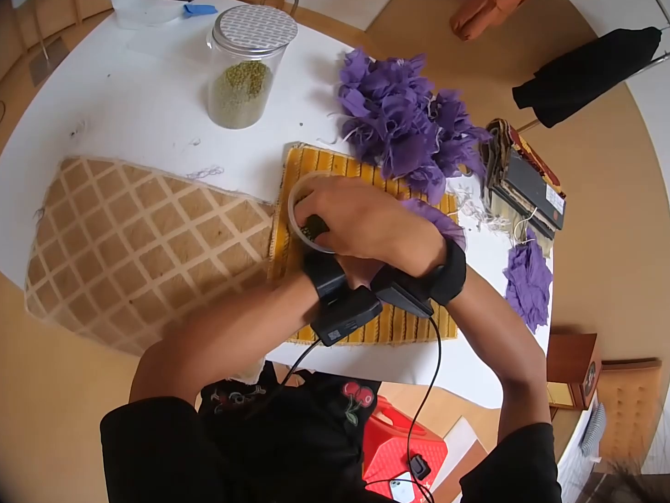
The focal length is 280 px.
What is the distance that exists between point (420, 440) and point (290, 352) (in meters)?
0.603

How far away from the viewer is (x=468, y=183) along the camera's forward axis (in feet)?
1.592

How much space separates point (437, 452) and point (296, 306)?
741mm

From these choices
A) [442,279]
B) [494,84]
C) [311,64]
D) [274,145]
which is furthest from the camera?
[494,84]

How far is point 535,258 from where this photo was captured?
0.519 meters

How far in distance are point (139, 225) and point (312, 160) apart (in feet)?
0.784

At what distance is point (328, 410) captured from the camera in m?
0.508

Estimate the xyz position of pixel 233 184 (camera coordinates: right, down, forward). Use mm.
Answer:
(-124, -81, 321)

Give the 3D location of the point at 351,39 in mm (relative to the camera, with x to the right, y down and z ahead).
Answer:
(83, -1328, 1396)

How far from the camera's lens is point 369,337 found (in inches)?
13.98

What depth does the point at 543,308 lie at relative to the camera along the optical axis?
1.724 feet

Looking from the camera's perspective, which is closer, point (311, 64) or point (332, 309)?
point (332, 309)

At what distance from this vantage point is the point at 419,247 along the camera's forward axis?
0.226m

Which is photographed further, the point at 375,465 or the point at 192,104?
the point at 375,465

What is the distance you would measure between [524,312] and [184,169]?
66.1 cm

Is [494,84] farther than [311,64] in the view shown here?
Yes

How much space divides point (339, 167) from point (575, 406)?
1.996 meters

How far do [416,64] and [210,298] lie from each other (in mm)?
516

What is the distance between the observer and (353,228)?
9.49 inches

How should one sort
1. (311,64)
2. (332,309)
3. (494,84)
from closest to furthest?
(332,309) → (311,64) → (494,84)

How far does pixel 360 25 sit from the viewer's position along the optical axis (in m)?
1.363

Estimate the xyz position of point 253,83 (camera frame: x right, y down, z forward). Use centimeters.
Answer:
(-10.2, -20.2, 28.8)

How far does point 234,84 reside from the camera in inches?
11.35
